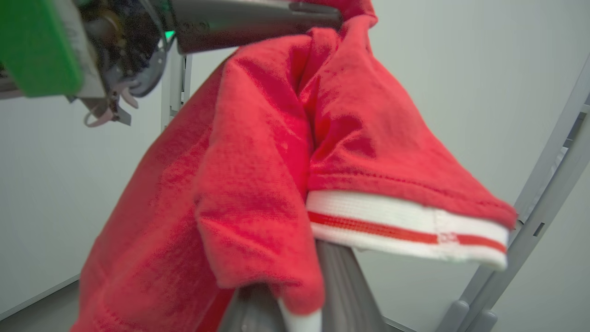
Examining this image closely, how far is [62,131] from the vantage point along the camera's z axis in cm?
45.6

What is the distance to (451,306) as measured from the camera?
1.898ft

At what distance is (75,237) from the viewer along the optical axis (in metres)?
0.55

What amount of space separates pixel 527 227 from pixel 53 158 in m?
1.06

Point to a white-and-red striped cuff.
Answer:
(405, 230)

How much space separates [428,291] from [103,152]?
917 mm

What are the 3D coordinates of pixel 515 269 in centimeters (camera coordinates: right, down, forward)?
(52.8, 25.0, 51.3)

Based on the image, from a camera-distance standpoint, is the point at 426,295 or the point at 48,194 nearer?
the point at 48,194

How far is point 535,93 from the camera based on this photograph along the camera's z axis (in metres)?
0.43

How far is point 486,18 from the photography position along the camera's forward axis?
0.43 meters

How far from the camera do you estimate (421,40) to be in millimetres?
487

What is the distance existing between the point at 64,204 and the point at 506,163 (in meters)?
1.01

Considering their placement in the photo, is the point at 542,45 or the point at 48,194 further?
the point at 48,194

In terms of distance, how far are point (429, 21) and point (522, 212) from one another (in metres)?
0.47

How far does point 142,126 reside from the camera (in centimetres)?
61.3

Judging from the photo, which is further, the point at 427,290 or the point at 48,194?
the point at 427,290

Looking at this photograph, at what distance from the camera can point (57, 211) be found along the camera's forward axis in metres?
0.49

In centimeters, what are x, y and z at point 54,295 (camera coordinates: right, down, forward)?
(-66.2, 36.0, 57.7)
